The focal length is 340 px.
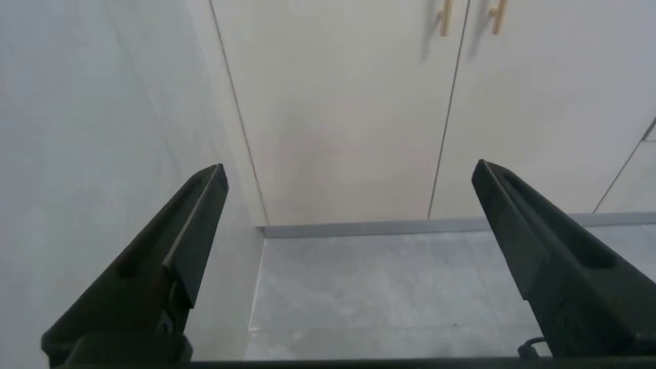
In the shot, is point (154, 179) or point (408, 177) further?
point (408, 177)

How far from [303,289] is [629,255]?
2.802ft

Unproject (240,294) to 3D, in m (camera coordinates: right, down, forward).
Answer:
(-0.183, 0.226, 0.708)

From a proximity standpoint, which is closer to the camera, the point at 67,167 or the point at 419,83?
the point at 67,167

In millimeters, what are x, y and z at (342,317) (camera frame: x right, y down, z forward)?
(40, 296, 765)

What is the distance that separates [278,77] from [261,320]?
53.7 centimetres

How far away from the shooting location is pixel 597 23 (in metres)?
0.52

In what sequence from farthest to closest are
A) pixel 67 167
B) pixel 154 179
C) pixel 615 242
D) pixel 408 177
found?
pixel 615 242 → pixel 408 177 → pixel 154 179 → pixel 67 167

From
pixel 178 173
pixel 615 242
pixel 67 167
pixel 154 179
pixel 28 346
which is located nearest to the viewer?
pixel 28 346

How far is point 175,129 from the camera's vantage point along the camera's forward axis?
46.4cm

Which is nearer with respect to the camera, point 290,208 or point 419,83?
point 419,83

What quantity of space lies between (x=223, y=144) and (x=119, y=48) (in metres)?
0.31

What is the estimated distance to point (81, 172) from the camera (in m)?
0.29

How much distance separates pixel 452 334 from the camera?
2.352ft

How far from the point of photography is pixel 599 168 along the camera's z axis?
0.71 metres

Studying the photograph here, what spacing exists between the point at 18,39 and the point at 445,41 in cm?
53.8

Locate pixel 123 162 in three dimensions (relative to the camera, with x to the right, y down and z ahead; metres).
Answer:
(-0.216, -0.029, 0.351)

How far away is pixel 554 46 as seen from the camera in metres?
0.55

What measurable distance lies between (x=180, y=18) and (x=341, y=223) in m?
0.60

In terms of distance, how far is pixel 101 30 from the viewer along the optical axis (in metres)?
0.33

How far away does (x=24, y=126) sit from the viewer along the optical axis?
0.24 metres

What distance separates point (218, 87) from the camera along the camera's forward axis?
60.2 cm

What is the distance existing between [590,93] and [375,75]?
0.40m
